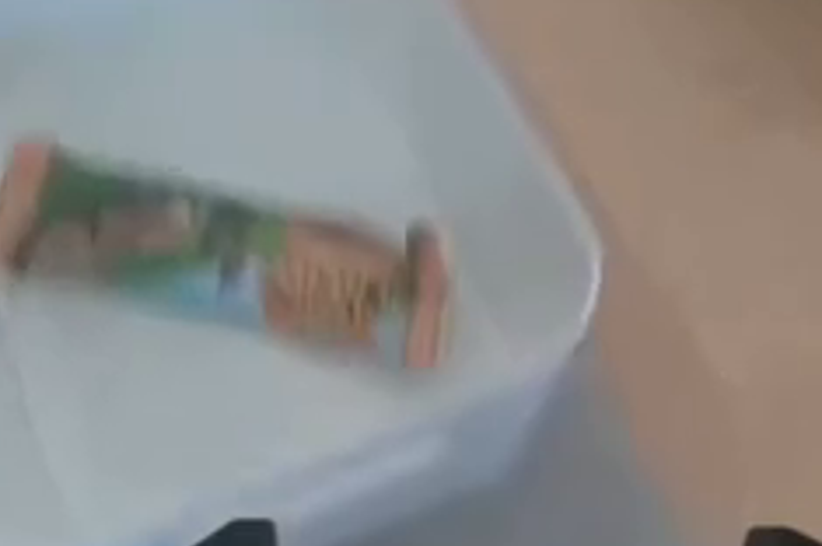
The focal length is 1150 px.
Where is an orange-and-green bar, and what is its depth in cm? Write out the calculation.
Position in the image: (215, 253)
Endpoints: (211, 319), (238, 196)
Span in the image = √((238 − 211)² + (319 − 196)²) = 126 px
True span ≈ 3.4 cm
Depth = focal length × true span / span in the image = 1150 × 3.4 / 126 = 31.0 cm
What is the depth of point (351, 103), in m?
0.334
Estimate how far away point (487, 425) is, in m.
0.236
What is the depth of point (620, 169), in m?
0.322
